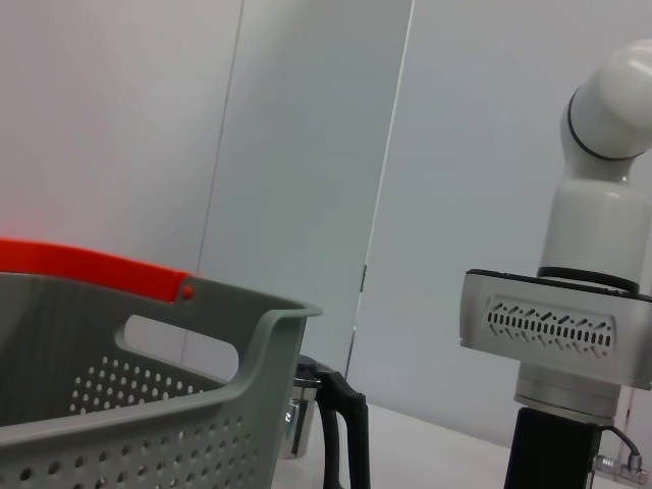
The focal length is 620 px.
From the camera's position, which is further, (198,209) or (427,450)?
(427,450)

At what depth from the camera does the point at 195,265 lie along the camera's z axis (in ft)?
2.08

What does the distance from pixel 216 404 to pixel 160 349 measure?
36.3 cm

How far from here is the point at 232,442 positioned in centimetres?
30.1

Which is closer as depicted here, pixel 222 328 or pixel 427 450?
pixel 222 328

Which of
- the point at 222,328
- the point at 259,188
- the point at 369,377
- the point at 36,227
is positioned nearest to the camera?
the point at 222,328

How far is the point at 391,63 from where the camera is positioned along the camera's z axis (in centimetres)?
92.8

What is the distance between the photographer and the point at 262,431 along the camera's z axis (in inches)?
12.57

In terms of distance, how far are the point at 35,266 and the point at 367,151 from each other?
553 millimetres

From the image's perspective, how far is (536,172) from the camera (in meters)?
0.87

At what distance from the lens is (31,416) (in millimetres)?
453

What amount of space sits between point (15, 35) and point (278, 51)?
12.26 inches

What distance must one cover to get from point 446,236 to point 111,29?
1.863ft

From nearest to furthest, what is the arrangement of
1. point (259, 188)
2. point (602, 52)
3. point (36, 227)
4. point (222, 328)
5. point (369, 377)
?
point (222, 328), point (36, 227), point (259, 188), point (602, 52), point (369, 377)

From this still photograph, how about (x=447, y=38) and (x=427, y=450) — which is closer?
(x=427, y=450)

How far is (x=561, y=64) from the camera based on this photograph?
86.3 cm

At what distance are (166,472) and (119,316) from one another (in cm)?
21.4

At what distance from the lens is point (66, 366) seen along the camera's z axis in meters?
0.46

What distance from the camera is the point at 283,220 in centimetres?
75.7

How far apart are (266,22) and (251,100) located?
0.08m

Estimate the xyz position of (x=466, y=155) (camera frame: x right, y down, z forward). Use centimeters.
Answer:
(21.4, -13.7, 91.2)

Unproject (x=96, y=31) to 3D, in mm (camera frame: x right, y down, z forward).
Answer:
(-175, -171, 490)

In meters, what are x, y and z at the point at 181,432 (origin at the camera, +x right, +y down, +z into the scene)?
(-0.058, 0.078, 0.263)
